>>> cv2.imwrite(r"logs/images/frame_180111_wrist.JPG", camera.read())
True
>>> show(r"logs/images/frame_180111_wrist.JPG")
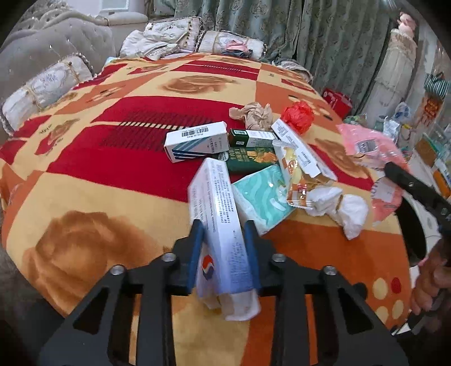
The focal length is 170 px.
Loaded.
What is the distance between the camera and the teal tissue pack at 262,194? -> 16.4 cm
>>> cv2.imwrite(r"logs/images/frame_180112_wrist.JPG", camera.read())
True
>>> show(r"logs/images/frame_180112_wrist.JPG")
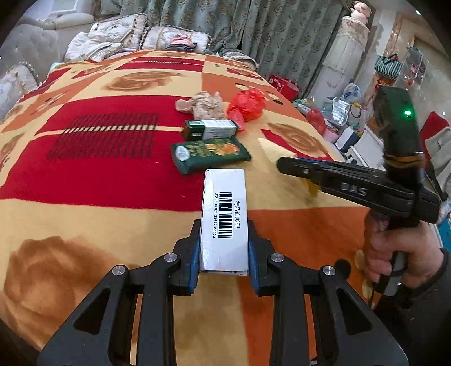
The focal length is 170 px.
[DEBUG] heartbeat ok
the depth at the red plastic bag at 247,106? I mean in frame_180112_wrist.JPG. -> 26.9 cm
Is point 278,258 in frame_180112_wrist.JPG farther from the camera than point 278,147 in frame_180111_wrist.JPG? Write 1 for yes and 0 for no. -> 0
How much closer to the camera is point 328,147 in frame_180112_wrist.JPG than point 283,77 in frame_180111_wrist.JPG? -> 29.8 cm
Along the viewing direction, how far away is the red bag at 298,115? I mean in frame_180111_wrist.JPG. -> 26.8 cm
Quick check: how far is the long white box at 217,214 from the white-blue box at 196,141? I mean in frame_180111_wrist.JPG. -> 10.2 cm
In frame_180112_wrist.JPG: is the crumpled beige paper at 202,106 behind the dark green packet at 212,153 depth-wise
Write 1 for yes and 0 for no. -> 1
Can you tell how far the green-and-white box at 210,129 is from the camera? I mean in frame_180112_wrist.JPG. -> 21.7 cm
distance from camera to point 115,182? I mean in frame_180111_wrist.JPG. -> 17.5 cm
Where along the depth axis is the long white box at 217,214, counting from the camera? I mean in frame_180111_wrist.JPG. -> 11.8 cm
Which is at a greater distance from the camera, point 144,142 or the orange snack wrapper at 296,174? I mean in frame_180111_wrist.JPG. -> point 144,142
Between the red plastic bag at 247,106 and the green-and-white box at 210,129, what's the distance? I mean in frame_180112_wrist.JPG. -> 9.8 cm
